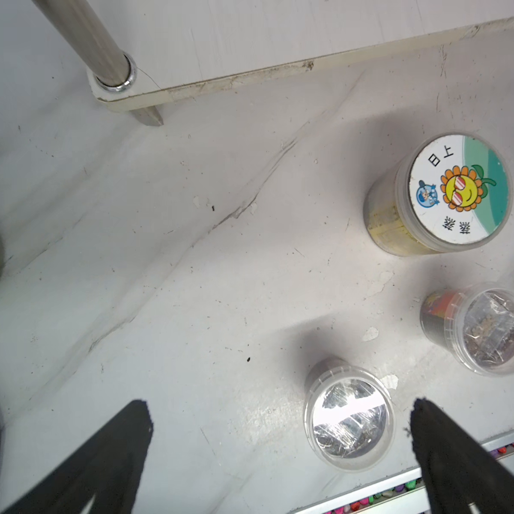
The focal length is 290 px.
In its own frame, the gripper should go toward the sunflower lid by 4.9 inches right and 1.5 inches up.
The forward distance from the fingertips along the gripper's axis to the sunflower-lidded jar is 5.3 inches.
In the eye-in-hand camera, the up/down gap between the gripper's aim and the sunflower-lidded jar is 0.9 inches up.
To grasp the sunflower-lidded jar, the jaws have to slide right.
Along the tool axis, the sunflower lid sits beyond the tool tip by 5.7 inches.
